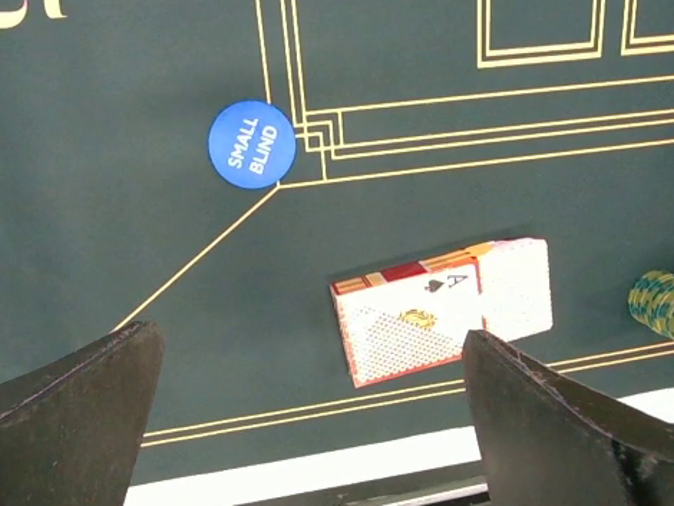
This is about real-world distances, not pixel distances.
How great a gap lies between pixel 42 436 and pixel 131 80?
24.8cm

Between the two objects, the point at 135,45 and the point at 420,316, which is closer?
the point at 135,45

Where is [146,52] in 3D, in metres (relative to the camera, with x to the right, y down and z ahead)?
(-0.099, -0.105, 0.295)

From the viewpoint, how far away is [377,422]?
391mm

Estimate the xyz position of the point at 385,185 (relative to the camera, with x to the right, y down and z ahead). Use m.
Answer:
(0.029, -0.040, 0.341)

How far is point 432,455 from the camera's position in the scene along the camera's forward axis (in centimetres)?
40.9

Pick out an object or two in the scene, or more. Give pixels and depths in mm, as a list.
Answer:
- blue disc (251, 142): 315 mm

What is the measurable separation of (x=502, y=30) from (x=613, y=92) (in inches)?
3.30

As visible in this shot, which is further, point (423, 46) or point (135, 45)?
point (423, 46)

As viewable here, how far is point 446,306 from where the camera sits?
348 millimetres

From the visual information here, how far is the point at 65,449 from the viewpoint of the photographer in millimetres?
97

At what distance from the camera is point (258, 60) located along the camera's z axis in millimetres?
307

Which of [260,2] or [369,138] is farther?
[369,138]

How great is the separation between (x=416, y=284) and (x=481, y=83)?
124mm

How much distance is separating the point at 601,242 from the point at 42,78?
35.3cm

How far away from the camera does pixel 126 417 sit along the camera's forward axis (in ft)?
0.41

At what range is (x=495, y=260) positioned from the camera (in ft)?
1.14

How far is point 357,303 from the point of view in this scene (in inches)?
13.29
